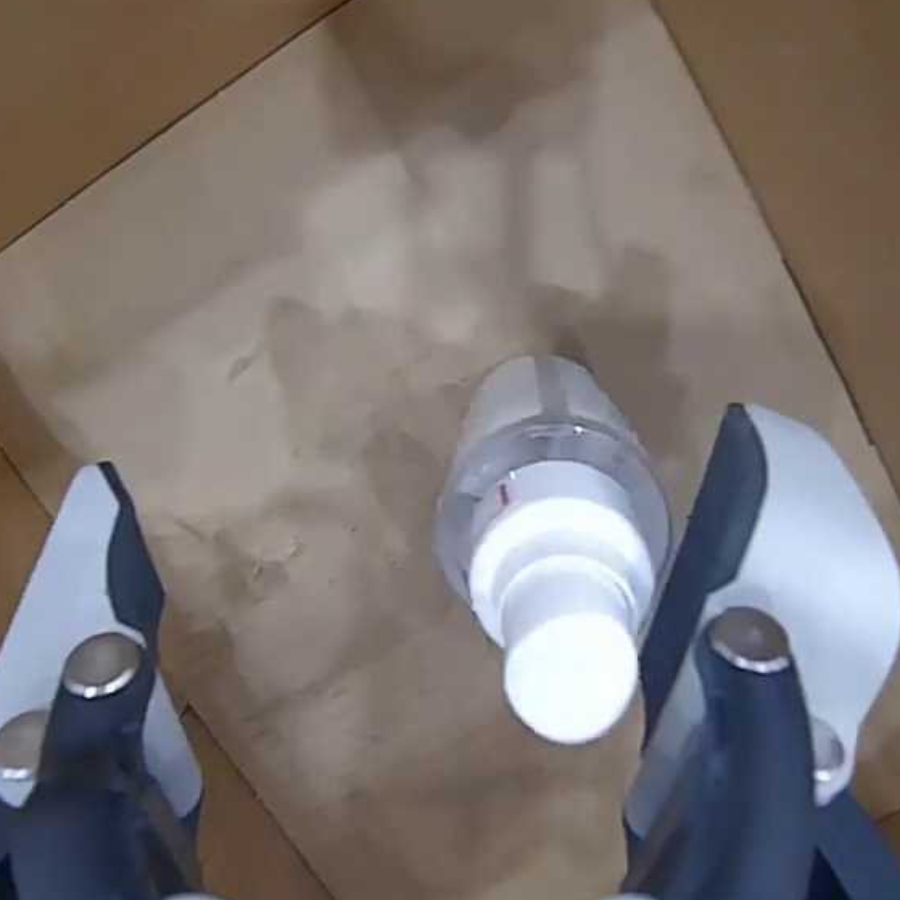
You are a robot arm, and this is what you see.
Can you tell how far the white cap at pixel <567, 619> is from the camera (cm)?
Approximately 9 cm.

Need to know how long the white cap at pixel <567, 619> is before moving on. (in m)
I make the white cap at pixel <567, 619> about 0.02 m.

